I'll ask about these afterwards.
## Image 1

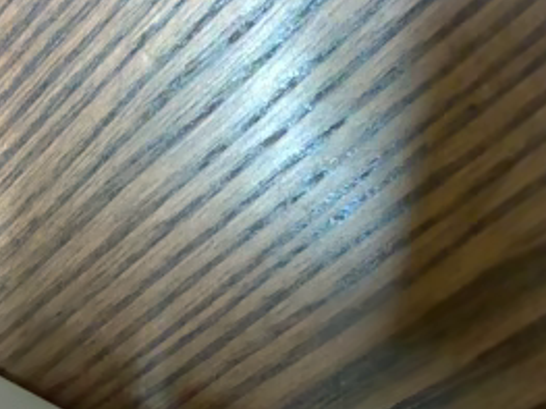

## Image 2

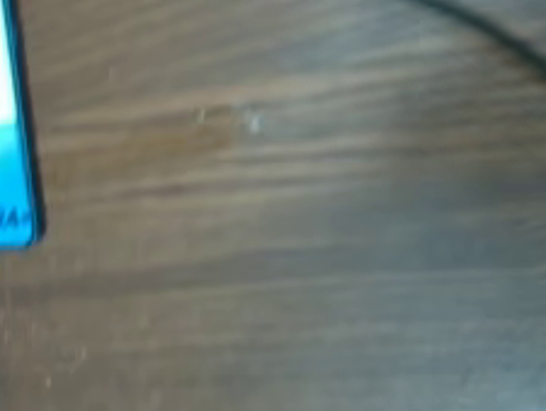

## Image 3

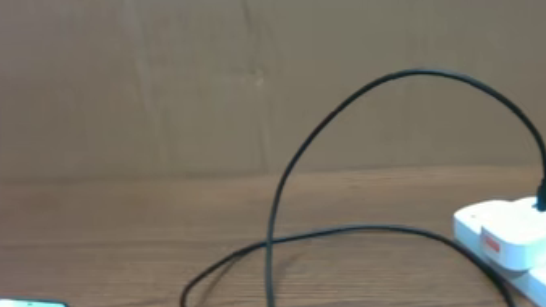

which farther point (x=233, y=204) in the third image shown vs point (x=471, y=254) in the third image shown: point (x=233, y=204) in the third image shown
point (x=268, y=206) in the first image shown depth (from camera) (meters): 0.099
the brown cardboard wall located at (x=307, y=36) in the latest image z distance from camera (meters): 0.591
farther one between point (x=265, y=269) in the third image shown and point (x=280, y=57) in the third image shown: point (x=280, y=57) in the third image shown
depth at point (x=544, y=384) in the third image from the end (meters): 0.095
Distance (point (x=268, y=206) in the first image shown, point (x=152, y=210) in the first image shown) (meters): 0.018
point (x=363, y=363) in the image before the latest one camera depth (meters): 0.332
